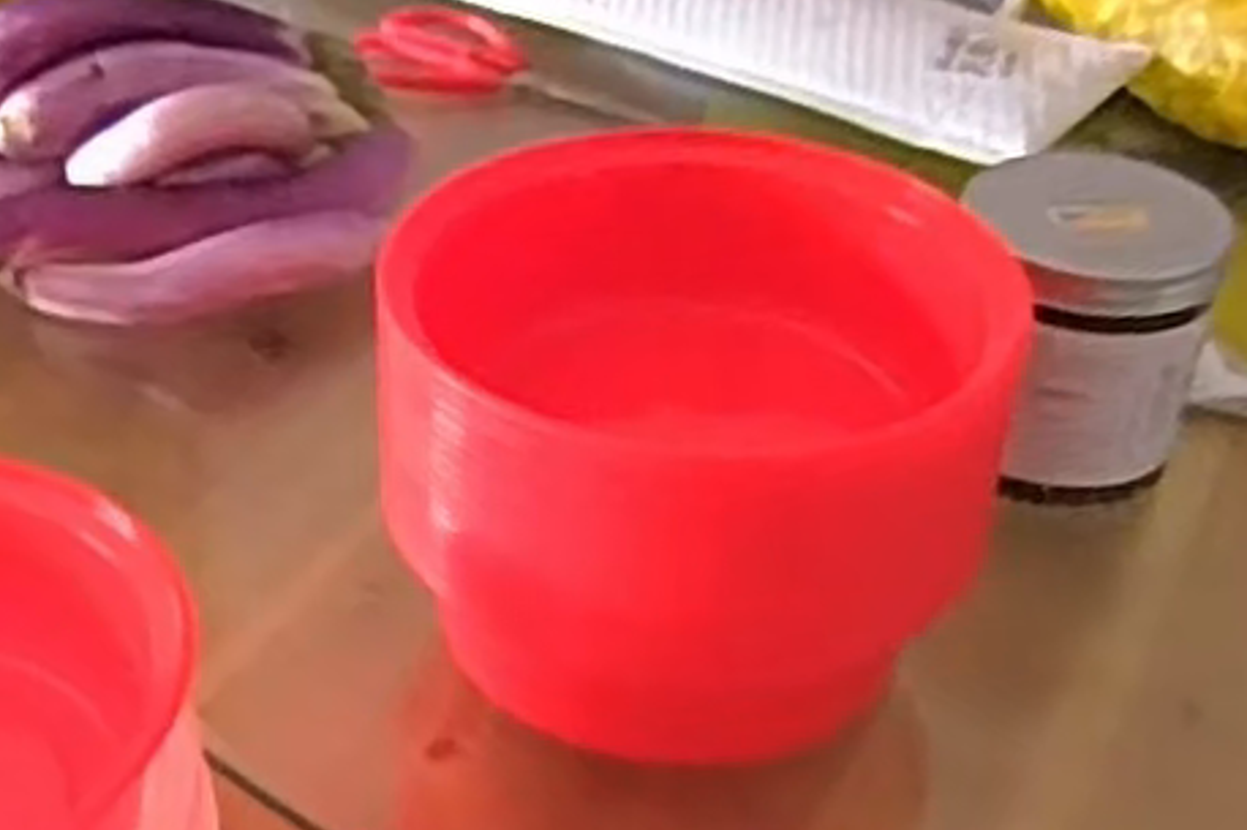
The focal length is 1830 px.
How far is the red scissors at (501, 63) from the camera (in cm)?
87.7
